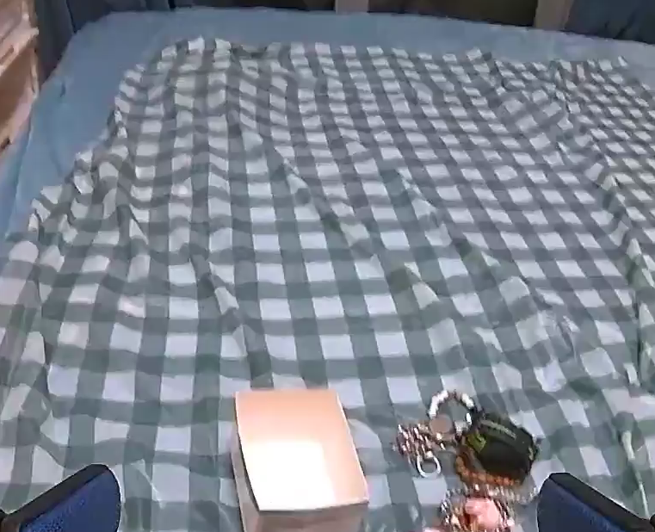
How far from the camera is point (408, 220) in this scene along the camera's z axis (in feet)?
2.84

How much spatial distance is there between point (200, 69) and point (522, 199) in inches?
24.05

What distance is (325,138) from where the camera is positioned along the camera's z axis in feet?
3.43

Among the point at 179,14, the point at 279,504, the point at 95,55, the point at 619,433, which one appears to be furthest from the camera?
the point at 179,14

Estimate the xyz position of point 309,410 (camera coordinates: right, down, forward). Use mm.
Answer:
(-15, 116, 515)

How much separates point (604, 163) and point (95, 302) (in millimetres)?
847

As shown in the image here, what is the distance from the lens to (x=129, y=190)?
868 mm

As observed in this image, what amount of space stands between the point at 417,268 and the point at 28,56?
125.2cm

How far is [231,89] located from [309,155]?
211 millimetres

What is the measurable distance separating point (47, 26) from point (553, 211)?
132.6 cm

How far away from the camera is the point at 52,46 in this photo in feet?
5.01

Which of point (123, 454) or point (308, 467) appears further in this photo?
point (123, 454)

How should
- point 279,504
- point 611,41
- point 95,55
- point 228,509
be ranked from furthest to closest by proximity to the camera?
1. point 611,41
2. point 95,55
3. point 228,509
4. point 279,504

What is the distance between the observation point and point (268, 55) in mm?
1297

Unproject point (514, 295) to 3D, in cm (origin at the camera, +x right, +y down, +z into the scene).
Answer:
(21.8, 3.3, 73.4)

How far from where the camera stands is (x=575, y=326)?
27.87 inches

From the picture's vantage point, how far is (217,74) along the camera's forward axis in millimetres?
1114

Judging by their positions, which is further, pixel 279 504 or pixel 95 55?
pixel 95 55

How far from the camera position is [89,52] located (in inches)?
51.22

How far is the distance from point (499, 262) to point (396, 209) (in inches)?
6.46

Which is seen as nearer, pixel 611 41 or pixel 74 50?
pixel 74 50

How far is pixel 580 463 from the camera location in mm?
559

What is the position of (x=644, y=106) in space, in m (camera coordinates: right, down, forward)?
(0.736, -0.386, 1.353)
